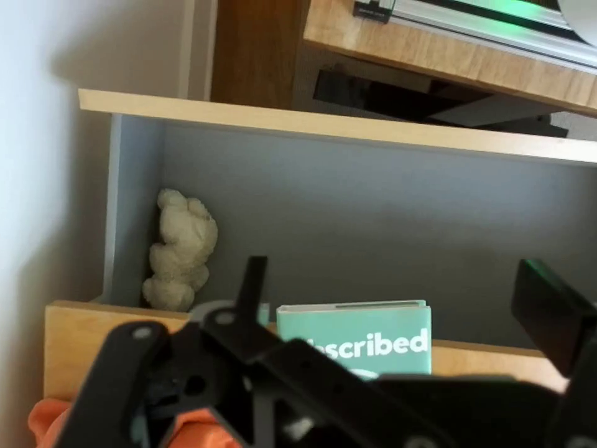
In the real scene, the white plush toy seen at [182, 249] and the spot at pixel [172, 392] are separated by 57 cm, point to point.
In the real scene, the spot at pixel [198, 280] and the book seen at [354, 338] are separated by 32 cm, point to point.
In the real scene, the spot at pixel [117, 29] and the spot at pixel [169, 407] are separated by 74 cm, point to point.
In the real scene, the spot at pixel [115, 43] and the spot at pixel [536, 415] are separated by 78 cm, point to point.
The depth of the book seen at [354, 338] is 48 cm.
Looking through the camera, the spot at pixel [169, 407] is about 11 cm away.
